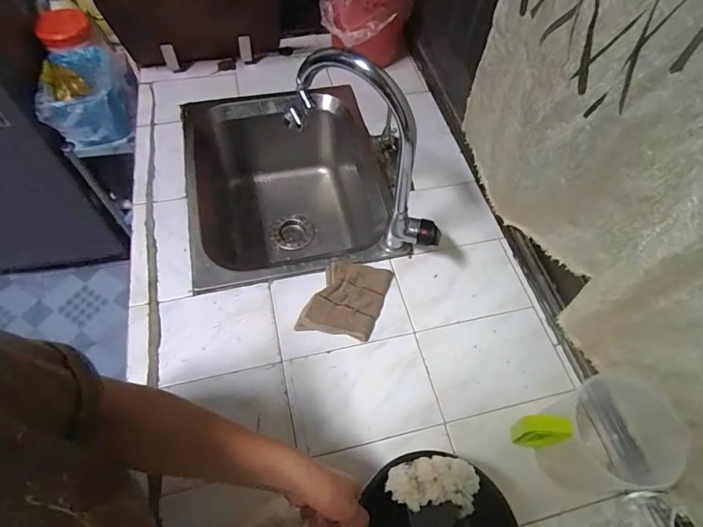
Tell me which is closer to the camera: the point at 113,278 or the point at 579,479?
the point at 579,479

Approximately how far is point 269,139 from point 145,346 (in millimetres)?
576

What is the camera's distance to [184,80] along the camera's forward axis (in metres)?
1.02

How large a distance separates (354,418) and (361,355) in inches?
3.83

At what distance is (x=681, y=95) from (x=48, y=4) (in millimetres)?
1392

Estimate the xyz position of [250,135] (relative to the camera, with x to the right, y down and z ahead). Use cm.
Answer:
(-24.5, -30.9, 102.3)

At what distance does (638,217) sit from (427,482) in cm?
42.6

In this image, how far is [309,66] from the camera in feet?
1.85

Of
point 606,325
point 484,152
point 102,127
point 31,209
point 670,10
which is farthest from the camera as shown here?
point 31,209

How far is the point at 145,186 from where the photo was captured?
2.773 feet

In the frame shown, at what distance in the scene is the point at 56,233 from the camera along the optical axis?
1355mm

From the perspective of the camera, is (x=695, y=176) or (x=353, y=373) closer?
(x=695, y=176)

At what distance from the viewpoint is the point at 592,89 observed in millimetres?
517

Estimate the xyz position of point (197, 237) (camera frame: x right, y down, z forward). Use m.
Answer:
(-0.284, -0.047, 0.780)

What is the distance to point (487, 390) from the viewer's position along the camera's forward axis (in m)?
0.67

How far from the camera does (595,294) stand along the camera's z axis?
556 mm

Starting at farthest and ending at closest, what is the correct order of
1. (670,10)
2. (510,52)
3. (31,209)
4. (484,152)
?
(31,209) → (484,152) → (510,52) → (670,10)

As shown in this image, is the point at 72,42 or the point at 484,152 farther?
the point at 72,42

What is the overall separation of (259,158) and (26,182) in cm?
67.3

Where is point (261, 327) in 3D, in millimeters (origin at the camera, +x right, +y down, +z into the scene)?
(-149, 106, 699)

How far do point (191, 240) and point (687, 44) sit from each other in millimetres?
740

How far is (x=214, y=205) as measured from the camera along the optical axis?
1019 mm

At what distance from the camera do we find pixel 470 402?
2.158 feet
